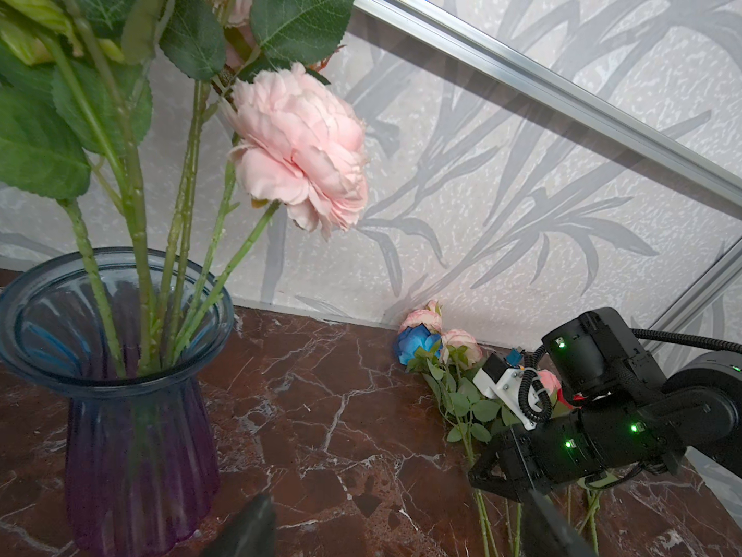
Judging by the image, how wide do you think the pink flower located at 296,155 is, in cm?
6.1 cm
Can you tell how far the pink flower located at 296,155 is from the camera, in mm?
155 mm
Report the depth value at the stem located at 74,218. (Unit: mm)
185 mm
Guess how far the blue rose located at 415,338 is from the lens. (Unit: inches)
20.6 in
